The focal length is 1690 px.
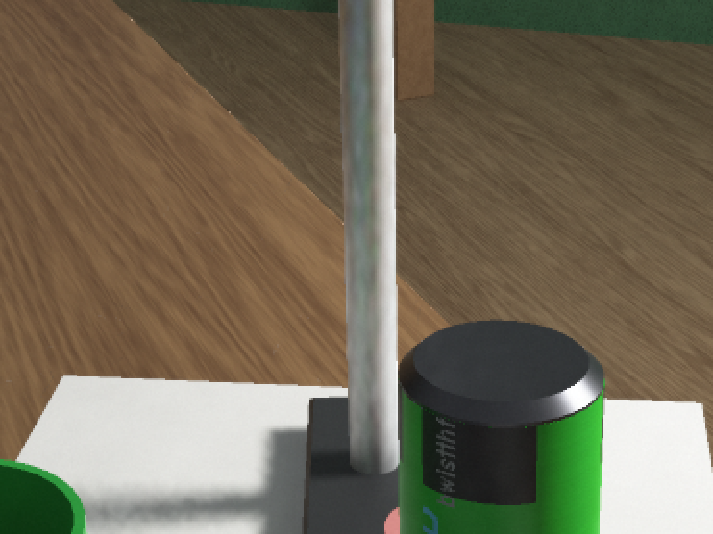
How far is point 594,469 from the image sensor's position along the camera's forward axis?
0.442 meters

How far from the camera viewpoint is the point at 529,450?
1.392 feet

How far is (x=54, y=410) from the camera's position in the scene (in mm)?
694

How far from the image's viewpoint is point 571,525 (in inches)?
17.30

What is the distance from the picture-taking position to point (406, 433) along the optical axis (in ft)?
1.447

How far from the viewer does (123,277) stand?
811mm

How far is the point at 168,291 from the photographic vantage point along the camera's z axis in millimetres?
797
